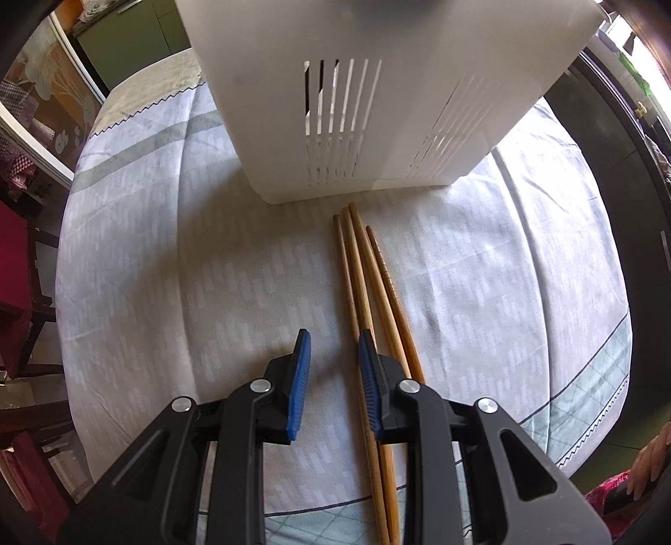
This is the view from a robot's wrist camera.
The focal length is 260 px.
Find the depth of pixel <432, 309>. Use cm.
Somewhere near 14.0 cm.

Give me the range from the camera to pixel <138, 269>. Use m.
Depth: 0.133 m.

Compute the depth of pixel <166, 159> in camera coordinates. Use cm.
Its depth is about 15.0 cm.

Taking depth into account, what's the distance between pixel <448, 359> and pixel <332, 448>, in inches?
That's roughly 3.3 in.

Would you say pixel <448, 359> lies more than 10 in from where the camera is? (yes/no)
no

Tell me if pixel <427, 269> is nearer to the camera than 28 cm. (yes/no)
yes

